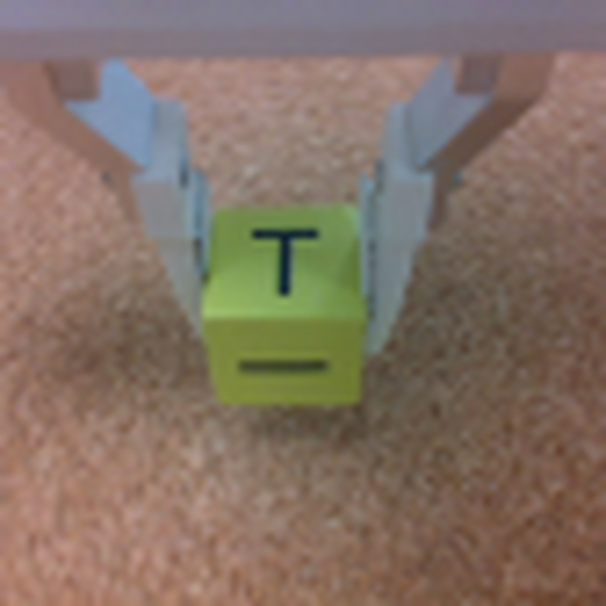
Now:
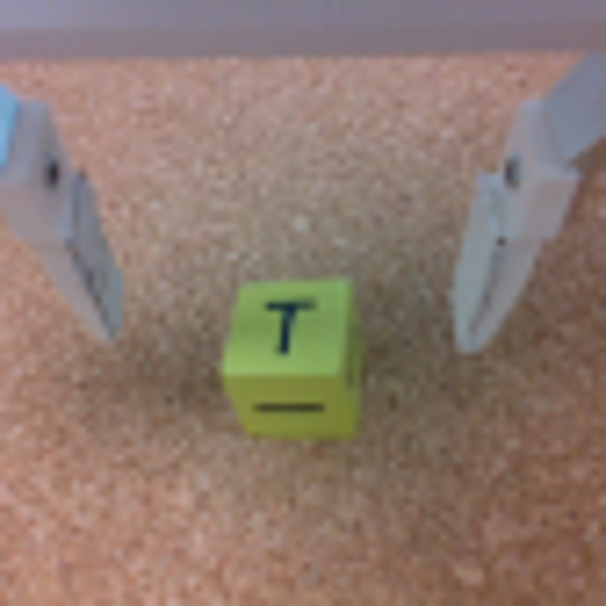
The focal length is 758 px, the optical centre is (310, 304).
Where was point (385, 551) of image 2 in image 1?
[391, 566]
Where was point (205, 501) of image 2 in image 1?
[215, 466]
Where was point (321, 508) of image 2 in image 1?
[332, 503]
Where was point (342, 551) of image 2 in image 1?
[345, 554]
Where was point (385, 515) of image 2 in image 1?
[399, 527]
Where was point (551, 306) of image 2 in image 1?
out of view
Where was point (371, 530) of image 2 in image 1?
[381, 539]
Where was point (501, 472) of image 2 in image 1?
[535, 512]
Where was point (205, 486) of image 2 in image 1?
[219, 451]
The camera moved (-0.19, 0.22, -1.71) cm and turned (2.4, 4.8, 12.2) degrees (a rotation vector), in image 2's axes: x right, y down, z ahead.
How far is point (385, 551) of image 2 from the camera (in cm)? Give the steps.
Same point in image 1: (391, 566)
Lens distortion: small
Without the rotation = (391, 566) rotated by (-2.4, -4.8, -12.2) degrees = (386, 583)
Disparity in y = 583 - 551 = 32 px
Pixels from centre = 583 - 304 = 279 px
Depth = (focal length * move down - pixels from centre * move ahead) / disparity = (758 * 0.22 - 279 * (-1.71)) / 32 = (166.76 - (-477.09)) / 32 = 643.85 / 32 = 20.1 cm
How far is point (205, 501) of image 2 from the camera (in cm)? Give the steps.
Same point in image 1: (215, 466)
Lens distortion: small
Without the rotation = (215, 466) rotated by (-2.4, -4.8, -12.2) degrees = (190, 525)
Disparity in y = 525 - 501 = 24 px
Pixels from centre = 525 - 304 = 221 px
Depth = (focal length * move down - pixels from centre * move ahead) / disparity = (758 * 0.22 - 221 * (-1.71)) / 24 = (166.76 - (-377.91)) / 24 = 544.67 / 24 = 22.7 cm
